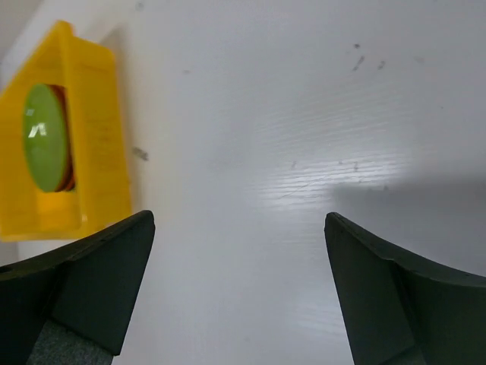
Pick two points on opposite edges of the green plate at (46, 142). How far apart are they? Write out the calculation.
Physical size ~ 14.5 cm
Opposite edges: (40, 83), (50, 191)
Apparent size = sqrt((50 - 40)**2 + (191 - 83)**2) = 108 px
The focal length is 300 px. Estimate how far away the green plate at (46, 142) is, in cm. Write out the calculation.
Distance from the camera = focal length * physical size / apparent size = 300 * 14.5 / 108 = 40.3 cm
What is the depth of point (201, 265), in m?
0.29
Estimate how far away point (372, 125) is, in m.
0.19
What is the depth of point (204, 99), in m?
0.28
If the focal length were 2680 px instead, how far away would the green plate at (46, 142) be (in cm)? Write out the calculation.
Distance from the camera = focal length * physical size / apparent size = 2680 * 14.5 / 108 = 359.8 cm
